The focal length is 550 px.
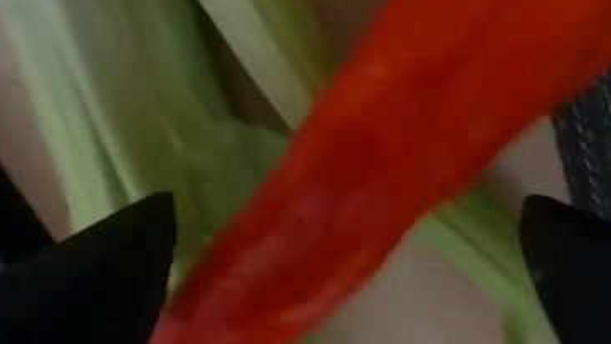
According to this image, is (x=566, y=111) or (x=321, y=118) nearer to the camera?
(x=321, y=118)

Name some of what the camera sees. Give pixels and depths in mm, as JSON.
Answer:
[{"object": "carrot", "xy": [408, 123], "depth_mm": 82}]

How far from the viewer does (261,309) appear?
0.096 metres

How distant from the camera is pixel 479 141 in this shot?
0.084 metres

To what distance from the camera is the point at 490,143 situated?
0.277ft

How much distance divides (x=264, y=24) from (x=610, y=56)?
63 millimetres

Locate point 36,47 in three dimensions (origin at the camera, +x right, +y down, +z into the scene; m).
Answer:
(-0.060, -0.028, 0.119)

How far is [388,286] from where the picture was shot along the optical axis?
160mm

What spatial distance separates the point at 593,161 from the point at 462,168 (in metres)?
0.060

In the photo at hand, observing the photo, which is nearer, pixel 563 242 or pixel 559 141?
pixel 563 242

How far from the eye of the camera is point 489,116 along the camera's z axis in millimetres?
81

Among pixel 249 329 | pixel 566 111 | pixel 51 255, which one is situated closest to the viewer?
pixel 51 255

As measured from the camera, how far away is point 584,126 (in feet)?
0.405

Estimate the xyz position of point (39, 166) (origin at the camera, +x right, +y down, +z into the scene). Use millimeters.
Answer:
(-78, -2, 159)

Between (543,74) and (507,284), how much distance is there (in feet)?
0.233

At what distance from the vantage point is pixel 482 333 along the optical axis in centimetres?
16.3

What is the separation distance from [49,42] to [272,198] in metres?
0.065

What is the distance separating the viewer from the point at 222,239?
0.097 meters
